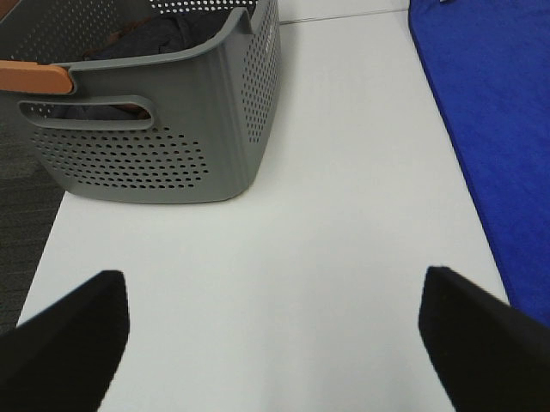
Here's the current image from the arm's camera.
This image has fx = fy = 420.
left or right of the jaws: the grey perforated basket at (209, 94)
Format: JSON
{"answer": "left"}
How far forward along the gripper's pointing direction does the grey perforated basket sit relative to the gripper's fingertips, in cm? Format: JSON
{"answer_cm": 25.3}
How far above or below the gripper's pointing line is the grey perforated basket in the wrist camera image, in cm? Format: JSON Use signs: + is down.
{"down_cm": -2.0}
